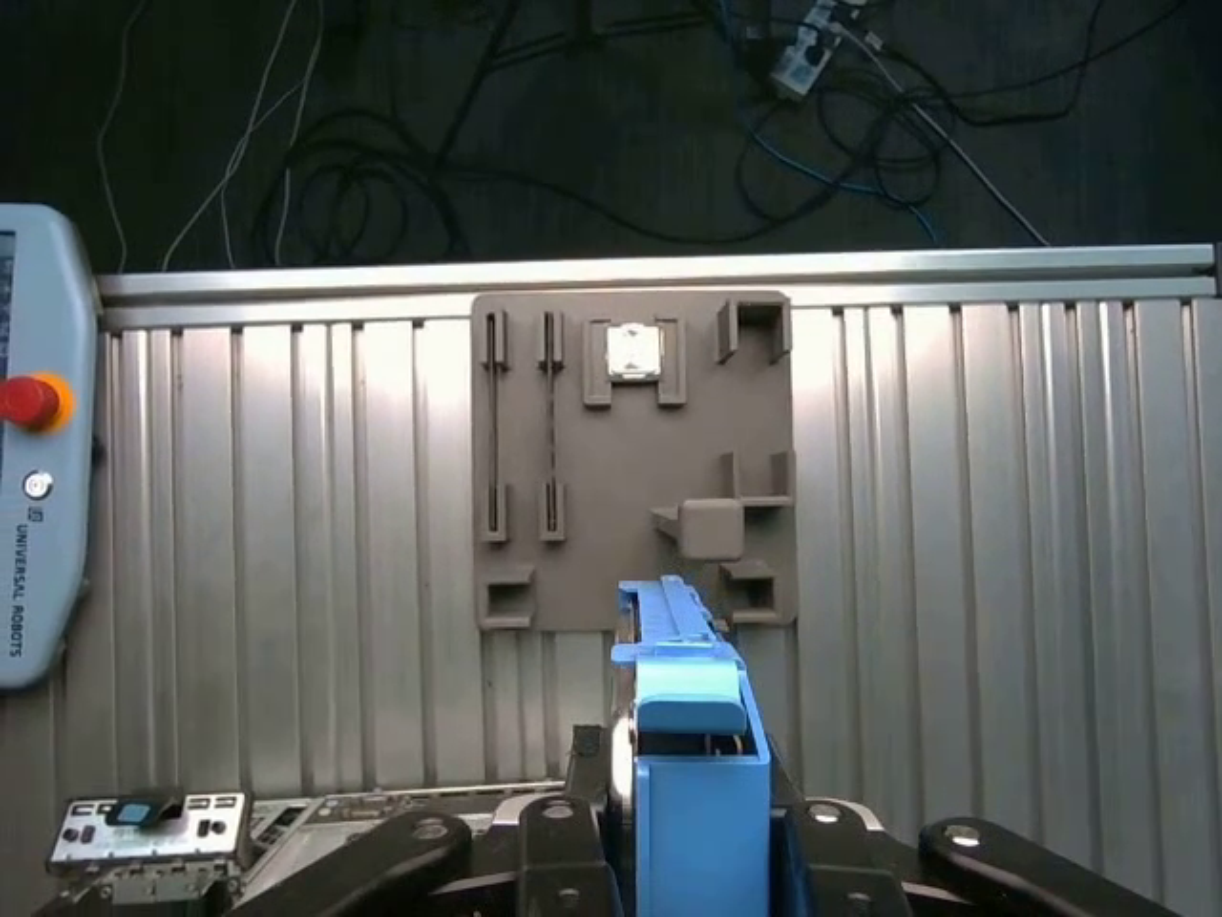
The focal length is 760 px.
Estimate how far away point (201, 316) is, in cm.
49.0
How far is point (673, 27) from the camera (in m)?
1.287
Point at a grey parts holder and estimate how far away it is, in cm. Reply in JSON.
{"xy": [634, 411], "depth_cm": 48.3}
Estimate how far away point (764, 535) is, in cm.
48.3
